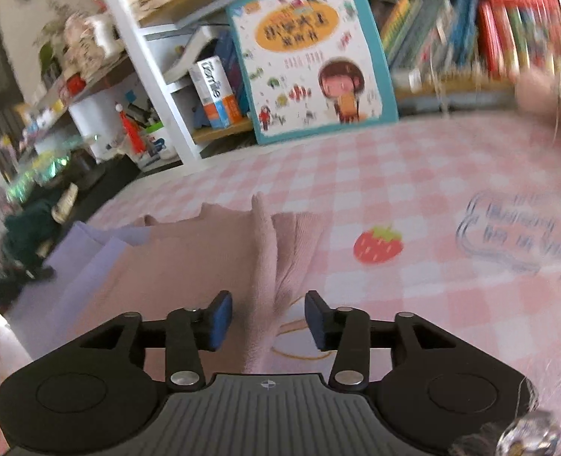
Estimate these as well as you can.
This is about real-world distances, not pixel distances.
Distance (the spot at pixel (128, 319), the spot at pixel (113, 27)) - 676 mm
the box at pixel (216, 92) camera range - 484 mm
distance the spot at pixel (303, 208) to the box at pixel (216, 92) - 353 mm
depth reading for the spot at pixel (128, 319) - 79 mm
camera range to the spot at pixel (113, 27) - 421 mm
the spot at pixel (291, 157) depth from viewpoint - 387 mm
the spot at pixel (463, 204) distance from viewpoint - 198 mm
